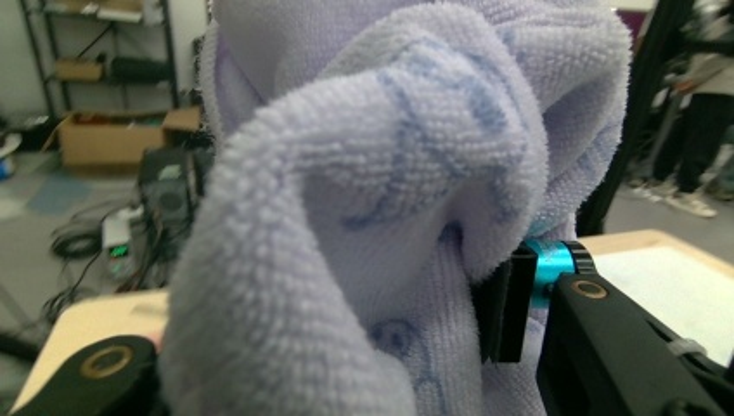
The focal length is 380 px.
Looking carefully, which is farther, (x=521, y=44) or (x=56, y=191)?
(x=56, y=191)

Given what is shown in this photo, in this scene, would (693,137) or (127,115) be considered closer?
(127,115)

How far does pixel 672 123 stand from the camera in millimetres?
2912

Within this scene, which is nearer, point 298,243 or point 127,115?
point 298,243

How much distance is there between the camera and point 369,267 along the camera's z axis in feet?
0.21

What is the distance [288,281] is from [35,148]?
3.11 meters

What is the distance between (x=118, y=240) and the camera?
53.43 inches

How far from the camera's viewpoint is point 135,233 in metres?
1.42

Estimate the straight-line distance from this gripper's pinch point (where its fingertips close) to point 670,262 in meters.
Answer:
0.70

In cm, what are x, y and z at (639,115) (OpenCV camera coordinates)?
(93.8, -31.9, 128.4)

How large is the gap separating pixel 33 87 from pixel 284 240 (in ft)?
11.02

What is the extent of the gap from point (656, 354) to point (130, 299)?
0.48 m

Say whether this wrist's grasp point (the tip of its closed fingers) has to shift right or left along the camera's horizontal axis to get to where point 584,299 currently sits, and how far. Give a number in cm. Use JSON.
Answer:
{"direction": "right", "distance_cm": 3.4}

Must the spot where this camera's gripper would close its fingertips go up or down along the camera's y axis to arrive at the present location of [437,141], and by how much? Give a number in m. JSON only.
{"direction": "up", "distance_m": 0.017}

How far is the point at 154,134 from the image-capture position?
2250 mm

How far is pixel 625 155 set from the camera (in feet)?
4.46

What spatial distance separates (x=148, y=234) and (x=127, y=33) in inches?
71.08

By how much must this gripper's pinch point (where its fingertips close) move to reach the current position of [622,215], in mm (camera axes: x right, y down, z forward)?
(1671, 44, 2346)

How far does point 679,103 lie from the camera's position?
2861mm

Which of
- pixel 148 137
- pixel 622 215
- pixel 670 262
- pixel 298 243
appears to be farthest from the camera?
pixel 622 215

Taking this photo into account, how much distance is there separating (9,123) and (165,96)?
0.92 m

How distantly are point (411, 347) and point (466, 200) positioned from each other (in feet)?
0.10

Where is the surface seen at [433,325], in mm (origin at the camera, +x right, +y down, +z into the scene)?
(12, 22, 70)

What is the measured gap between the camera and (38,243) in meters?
1.56

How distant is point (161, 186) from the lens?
1416mm

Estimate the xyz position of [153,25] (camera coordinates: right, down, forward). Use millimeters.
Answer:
(-1434, -1224, 2496)

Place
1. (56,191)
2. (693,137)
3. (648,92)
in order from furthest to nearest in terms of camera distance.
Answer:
(693,137) > (56,191) > (648,92)
